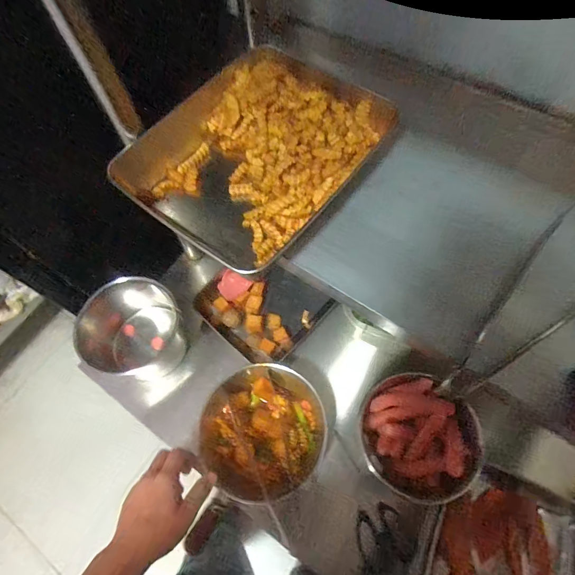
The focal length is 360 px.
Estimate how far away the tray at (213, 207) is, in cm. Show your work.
Edges: (336, 77), (178, 237)
Actual size ≈ 29.3 cm
Size in the image = √((336 − 178)² + (237 − 77)²) = 225 px
Distance from the camera = focal length × actual size / size in the image = 360 × 29.3 / 225 = 46.9 cm
